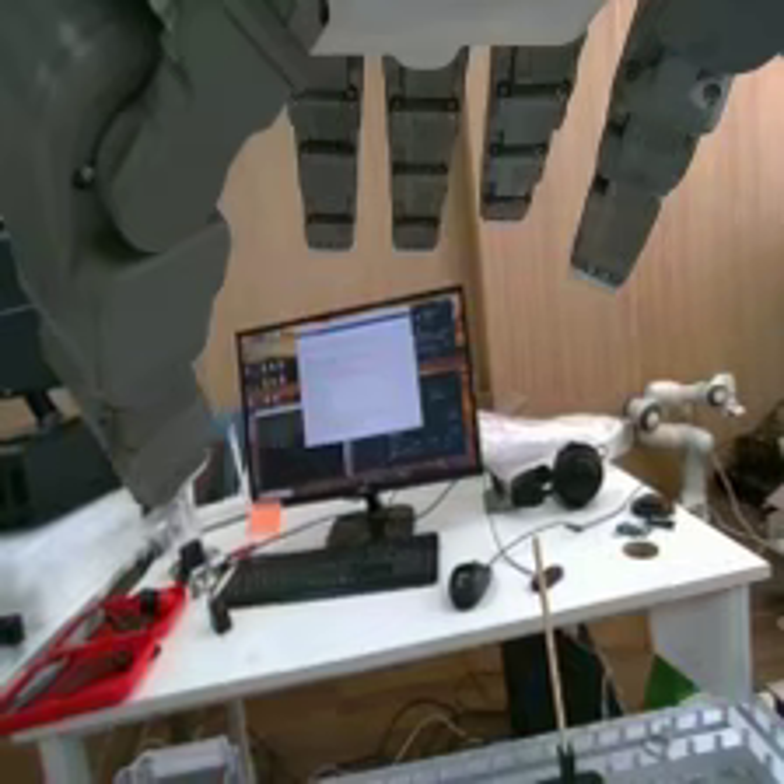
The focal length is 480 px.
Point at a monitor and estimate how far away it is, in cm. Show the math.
Position in the image: (365, 400)
Edges: (247, 426), (474, 403)
Size in the image = sqrt((474 - 247)**2 + (426 - 403)**2) = 228 px
Physical size ~ 52.9 cm
Depth = focal length * physical size / size in the image = 480 * 52.9 / 228 = 111.4 cm
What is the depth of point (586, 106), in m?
2.457
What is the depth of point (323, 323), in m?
1.113
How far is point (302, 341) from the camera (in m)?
1.119
